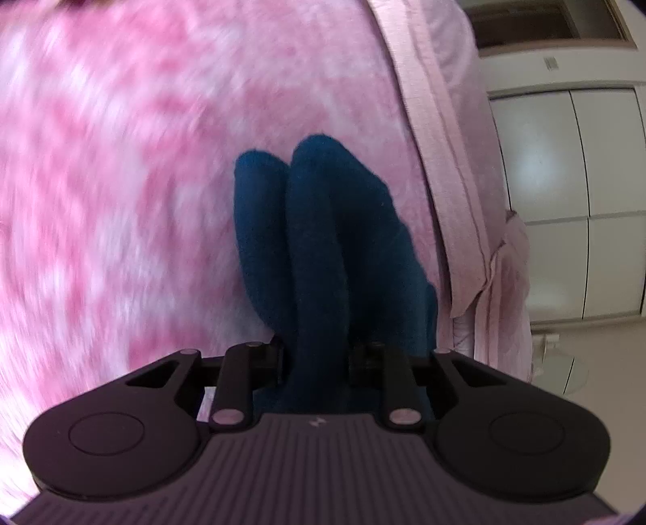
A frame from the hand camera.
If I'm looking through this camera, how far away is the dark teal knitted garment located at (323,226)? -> 12.8 cm
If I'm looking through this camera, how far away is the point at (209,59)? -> 14.9 cm
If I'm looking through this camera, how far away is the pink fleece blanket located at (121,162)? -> 10.8 cm
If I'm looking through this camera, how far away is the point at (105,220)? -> 10.2 cm
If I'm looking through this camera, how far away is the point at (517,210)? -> 171.3 cm
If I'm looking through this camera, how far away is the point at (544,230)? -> 165.2 cm
